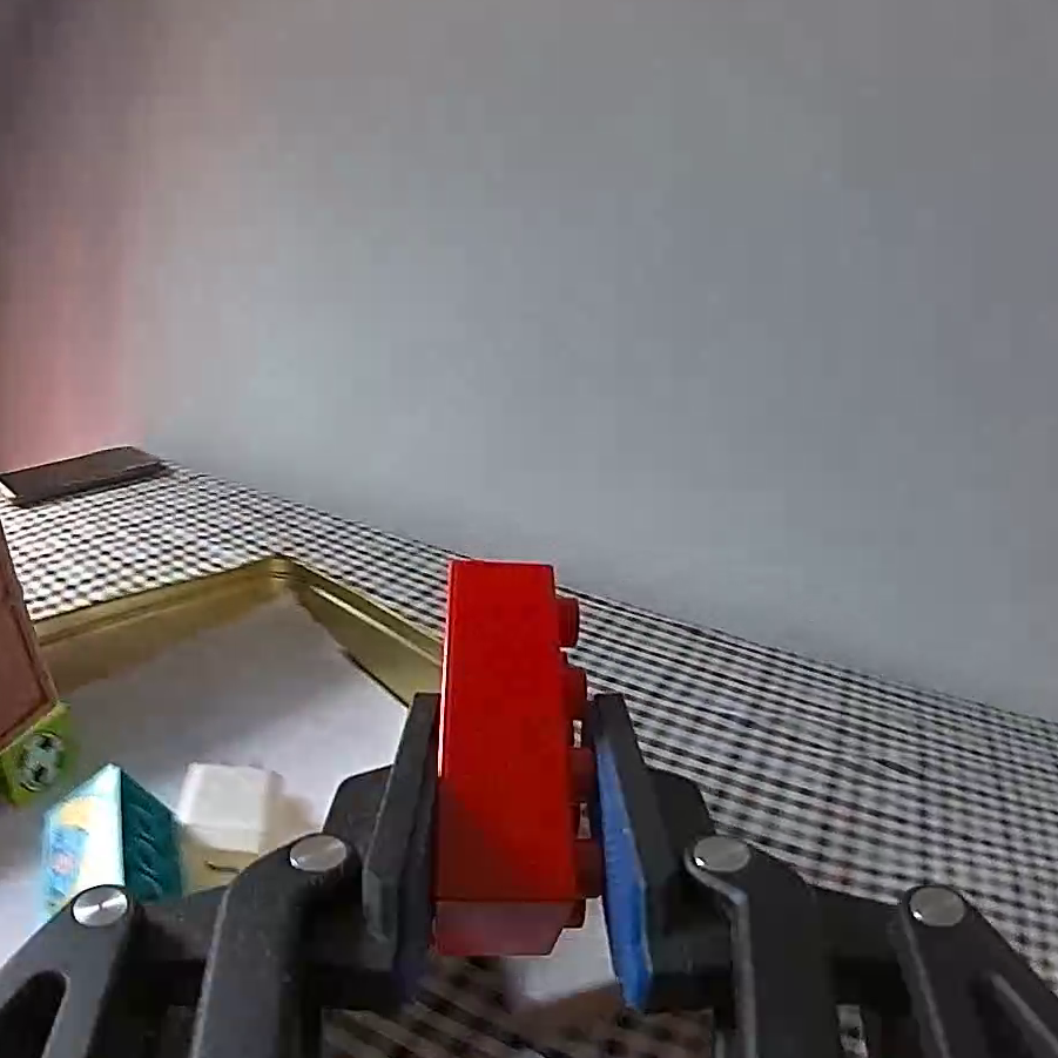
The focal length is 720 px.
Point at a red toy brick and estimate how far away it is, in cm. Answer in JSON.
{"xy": [503, 742], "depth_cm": 10.1}
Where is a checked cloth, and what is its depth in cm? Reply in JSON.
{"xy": [972, 835], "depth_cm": 29.6}
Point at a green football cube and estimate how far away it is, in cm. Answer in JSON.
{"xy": [32, 755], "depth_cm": 22.3}
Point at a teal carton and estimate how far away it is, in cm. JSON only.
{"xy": [102, 835], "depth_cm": 17.9}
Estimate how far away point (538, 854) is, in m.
0.088
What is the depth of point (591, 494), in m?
0.513
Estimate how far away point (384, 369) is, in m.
0.555
